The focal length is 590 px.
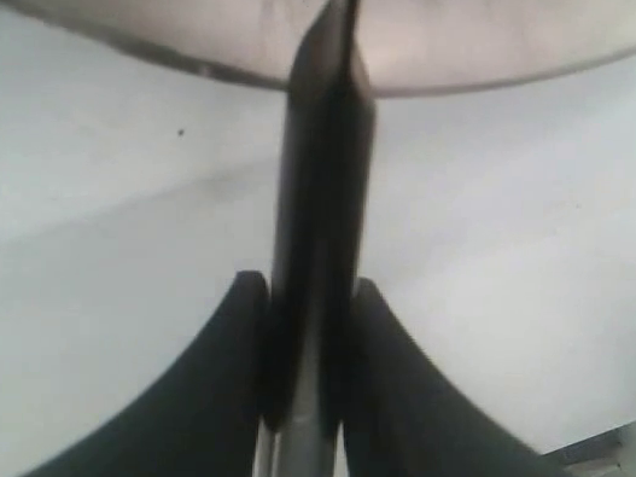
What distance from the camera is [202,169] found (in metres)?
0.13

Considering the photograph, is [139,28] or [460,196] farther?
[460,196]

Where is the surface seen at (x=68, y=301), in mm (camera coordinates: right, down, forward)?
(-63, 16, 151)

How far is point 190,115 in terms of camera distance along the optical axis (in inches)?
4.74

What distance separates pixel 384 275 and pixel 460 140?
0.180ft

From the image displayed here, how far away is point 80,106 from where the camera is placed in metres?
0.11

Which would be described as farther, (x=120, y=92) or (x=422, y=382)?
(x=120, y=92)

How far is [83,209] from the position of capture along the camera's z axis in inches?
5.11

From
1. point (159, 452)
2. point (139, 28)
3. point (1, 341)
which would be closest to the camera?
point (159, 452)

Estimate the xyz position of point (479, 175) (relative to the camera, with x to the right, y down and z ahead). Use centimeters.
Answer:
(4.6, -1.8, 16.9)

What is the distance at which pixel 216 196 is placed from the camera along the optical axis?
141 millimetres

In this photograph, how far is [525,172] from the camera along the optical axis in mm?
175

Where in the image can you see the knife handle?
(319, 170)

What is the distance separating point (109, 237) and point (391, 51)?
0.252 feet

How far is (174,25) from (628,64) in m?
0.12

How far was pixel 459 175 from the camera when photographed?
0.17 m

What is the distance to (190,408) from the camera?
0.243 ft

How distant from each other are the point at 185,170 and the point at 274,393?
5.3 cm
